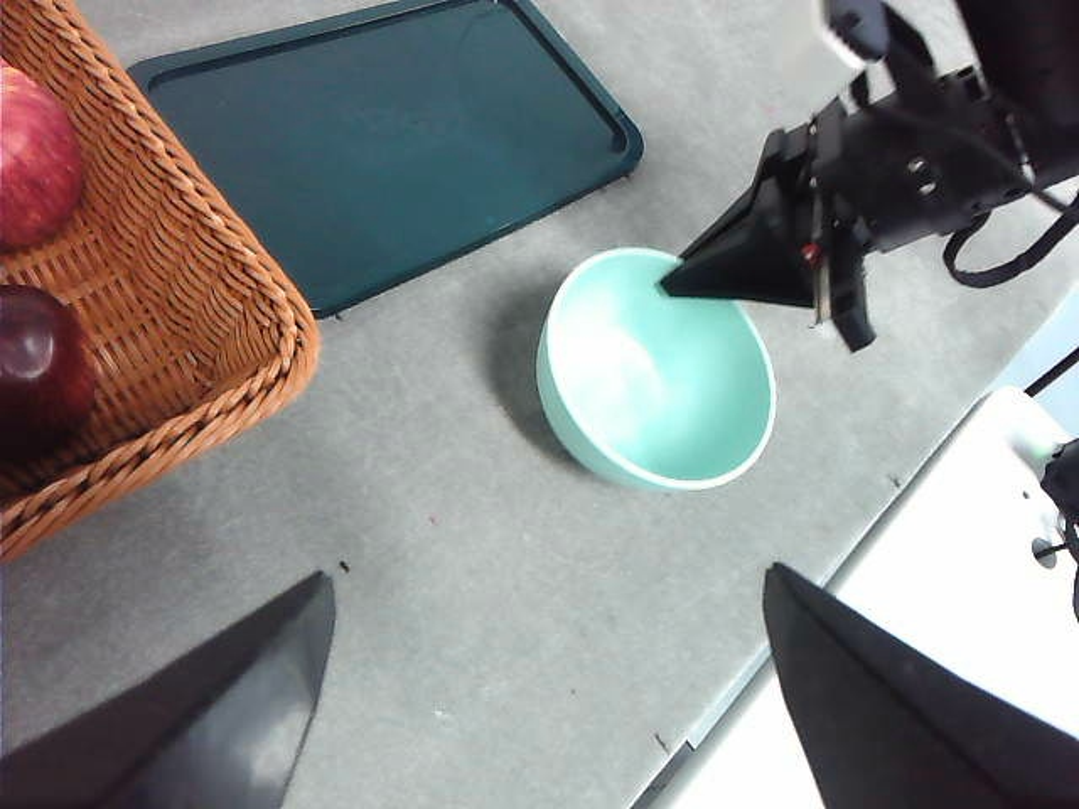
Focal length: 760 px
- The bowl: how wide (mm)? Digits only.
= 120
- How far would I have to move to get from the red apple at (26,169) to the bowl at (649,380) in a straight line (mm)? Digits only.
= 291
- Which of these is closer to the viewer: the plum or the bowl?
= plum
